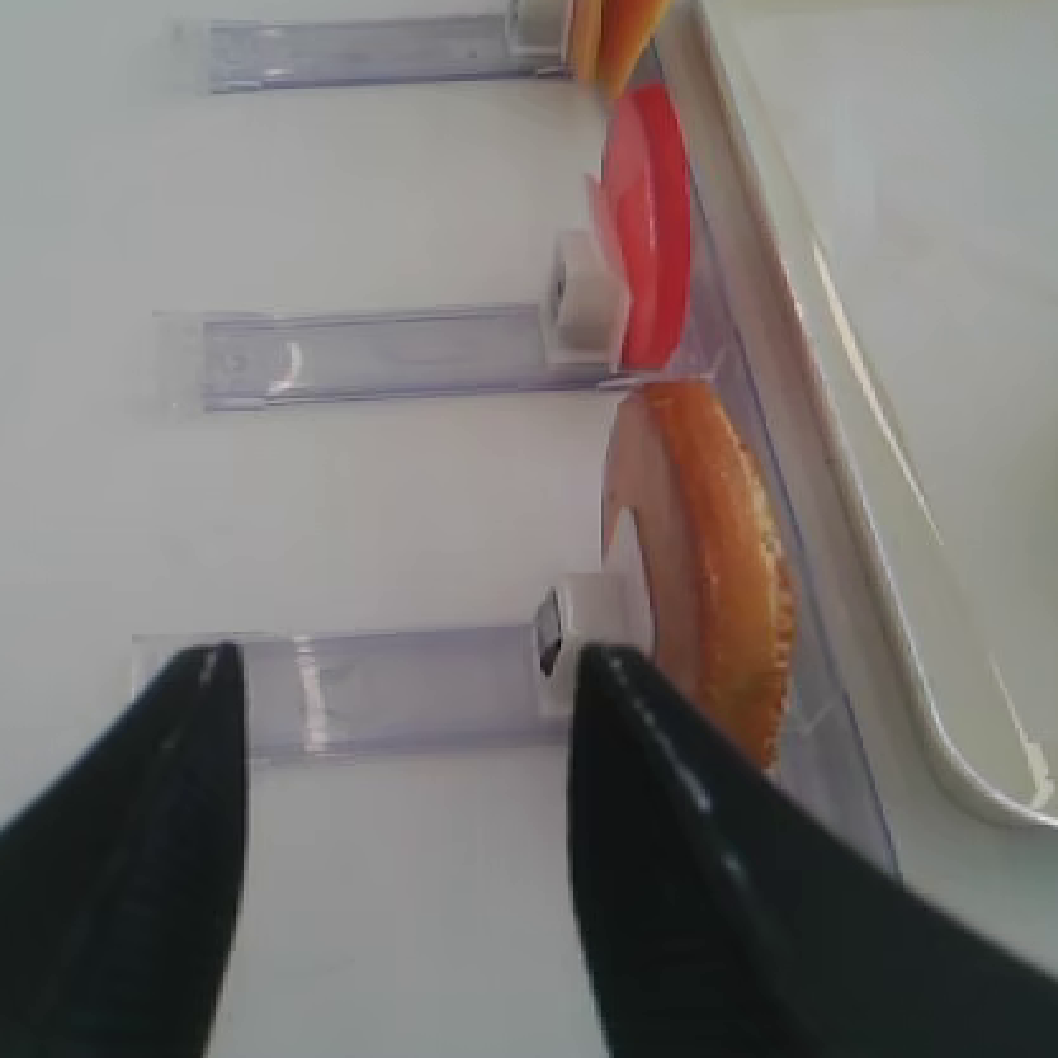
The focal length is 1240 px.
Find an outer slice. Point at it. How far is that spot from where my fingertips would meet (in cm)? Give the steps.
Where the fingertips would meet: at (409, 698), depth: about 12.1 cm
Outer slice: at (681, 470), depth: about 26.1 cm
Forward = object depth - fingertip depth = 26.1 - 12.1 = 14.0 cm
Right of the fingertips: about 5.8 cm
Down from the fingertips: about -1.6 cm
Straight-line distance = sqrt(forward^2 + right^2 + down^2) = sqrt(14.0^2 + 5.8^2 + (-1.6)^2) = 15.2 cm
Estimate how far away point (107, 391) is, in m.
0.386
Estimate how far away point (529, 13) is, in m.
0.462
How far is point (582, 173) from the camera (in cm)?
44.3
